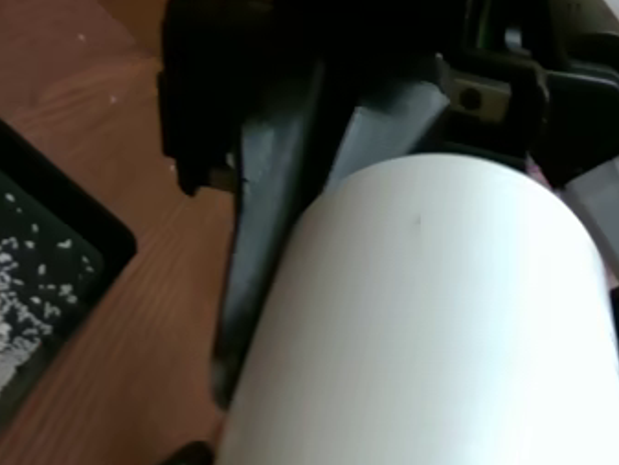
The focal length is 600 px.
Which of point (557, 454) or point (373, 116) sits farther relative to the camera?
point (373, 116)

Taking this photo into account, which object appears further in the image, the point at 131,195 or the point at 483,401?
the point at 131,195

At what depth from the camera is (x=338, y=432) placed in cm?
7.2

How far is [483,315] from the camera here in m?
0.080

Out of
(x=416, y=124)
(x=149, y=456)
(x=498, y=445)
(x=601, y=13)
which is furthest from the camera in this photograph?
(x=149, y=456)

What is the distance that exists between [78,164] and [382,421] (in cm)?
68.9

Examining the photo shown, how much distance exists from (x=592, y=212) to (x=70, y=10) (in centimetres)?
77.1

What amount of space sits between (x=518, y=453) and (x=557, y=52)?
17.8 centimetres

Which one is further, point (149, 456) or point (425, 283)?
point (149, 456)

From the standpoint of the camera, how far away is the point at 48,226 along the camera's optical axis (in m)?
0.624

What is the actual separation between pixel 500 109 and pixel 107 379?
1.672ft

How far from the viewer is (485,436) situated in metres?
0.067

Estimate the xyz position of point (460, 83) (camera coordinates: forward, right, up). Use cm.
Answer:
(15.2, 3.9, 3.8)

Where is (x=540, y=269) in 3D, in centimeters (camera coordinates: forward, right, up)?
(8.8, 3.6, -0.6)

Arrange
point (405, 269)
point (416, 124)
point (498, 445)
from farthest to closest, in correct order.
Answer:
point (416, 124) > point (405, 269) > point (498, 445)

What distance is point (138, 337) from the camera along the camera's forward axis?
0.629m

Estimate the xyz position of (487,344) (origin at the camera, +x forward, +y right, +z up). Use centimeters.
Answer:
(7.6, 2.4, -1.5)

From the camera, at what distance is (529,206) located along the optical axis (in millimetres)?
97

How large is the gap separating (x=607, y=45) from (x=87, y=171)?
23.85 inches

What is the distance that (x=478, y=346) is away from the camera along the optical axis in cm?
7.6

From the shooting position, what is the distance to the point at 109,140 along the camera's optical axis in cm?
75.9

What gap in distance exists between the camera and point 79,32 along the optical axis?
83.4 cm

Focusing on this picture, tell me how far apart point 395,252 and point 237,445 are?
35mm
